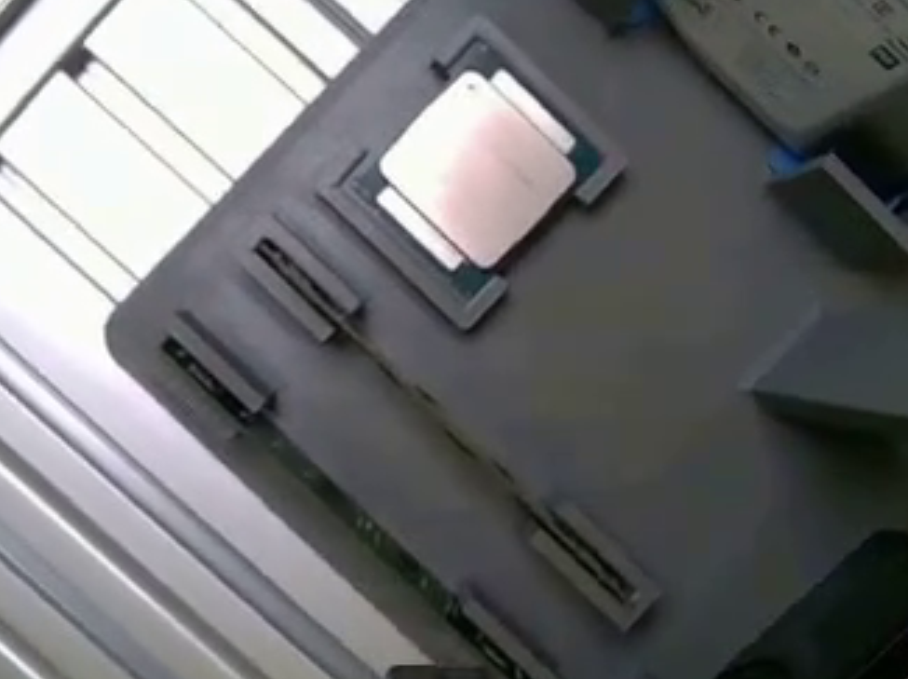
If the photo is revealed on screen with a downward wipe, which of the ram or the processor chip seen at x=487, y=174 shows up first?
The processor chip
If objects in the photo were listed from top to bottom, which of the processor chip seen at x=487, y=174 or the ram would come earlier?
The processor chip
